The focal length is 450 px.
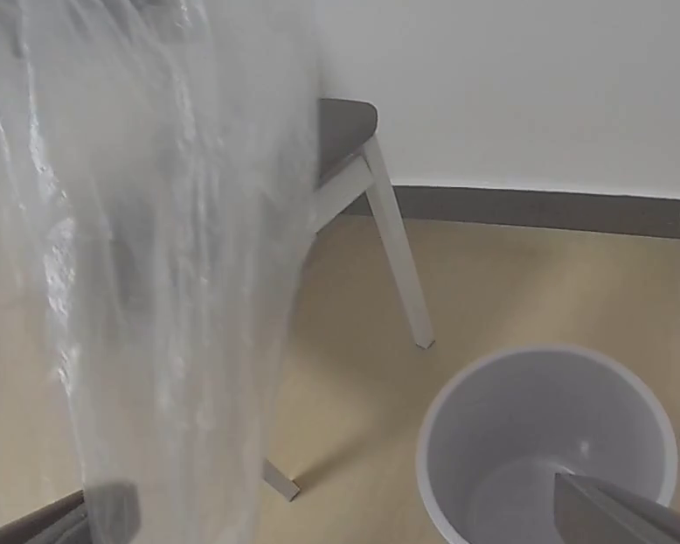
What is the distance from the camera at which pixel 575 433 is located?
18.69 inches

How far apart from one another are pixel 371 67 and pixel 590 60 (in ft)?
1.274

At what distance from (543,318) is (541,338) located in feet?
0.142

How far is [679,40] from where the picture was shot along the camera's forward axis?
51.5 cm

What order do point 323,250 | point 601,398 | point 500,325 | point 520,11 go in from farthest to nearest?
point 323,250
point 500,325
point 520,11
point 601,398

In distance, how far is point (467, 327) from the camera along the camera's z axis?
0.775 metres

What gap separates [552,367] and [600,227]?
20.23 inches

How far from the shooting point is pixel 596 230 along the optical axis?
819 millimetres

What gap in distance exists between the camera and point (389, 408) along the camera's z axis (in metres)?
0.710

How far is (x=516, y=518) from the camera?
517 millimetres

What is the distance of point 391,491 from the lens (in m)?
0.608

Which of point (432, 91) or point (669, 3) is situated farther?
point (432, 91)

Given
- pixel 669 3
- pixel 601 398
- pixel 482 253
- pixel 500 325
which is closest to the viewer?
pixel 601 398

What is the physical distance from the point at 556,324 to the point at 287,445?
49.4 cm

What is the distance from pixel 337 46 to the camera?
80.1 cm

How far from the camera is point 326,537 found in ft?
1.925

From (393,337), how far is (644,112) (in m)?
0.578

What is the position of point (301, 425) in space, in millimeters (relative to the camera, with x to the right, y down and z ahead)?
(-65, 259, 738)

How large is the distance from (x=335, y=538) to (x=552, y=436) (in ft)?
1.077

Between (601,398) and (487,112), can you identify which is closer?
(601,398)

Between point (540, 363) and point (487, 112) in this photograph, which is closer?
point (540, 363)

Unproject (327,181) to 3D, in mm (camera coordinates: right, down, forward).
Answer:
(-13, -94, 460)

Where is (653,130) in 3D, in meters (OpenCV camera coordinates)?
(0.517, -0.229, 0.631)
